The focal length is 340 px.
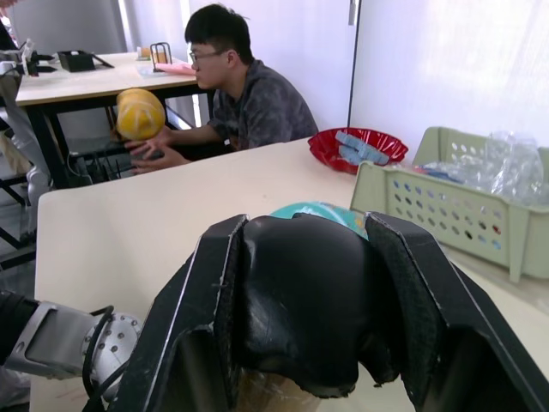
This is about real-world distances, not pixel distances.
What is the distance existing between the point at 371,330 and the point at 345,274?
13mm

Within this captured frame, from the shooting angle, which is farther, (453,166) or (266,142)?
(266,142)

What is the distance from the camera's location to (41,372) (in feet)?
0.99

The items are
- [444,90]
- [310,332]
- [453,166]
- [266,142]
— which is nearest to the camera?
[310,332]

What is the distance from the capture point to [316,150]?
844 mm

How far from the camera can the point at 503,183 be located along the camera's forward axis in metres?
0.49

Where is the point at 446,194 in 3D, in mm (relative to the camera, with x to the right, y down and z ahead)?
(262, -13, 500)

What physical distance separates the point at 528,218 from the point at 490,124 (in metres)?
0.40

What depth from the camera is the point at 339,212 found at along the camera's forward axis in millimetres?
344

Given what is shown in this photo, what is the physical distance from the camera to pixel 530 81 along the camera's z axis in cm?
65.4

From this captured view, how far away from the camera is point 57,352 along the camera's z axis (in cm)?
30.4

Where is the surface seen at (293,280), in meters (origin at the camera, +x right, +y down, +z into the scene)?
(0.004, 0.016, 0.071)

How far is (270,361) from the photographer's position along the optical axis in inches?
2.53

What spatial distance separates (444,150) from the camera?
0.72 meters

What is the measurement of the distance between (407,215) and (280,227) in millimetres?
520

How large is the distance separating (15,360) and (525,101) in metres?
0.90

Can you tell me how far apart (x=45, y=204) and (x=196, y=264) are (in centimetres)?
80.8

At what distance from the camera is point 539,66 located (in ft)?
2.09

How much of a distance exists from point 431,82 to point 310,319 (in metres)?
0.93

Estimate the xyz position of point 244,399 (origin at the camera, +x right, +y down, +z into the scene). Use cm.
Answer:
(-0.7, 4.9, 8.2)

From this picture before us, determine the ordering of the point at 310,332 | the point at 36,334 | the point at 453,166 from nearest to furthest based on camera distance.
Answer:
1. the point at 310,332
2. the point at 36,334
3. the point at 453,166

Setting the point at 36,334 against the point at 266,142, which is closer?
the point at 36,334

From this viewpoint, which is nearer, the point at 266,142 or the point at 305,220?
the point at 305,220
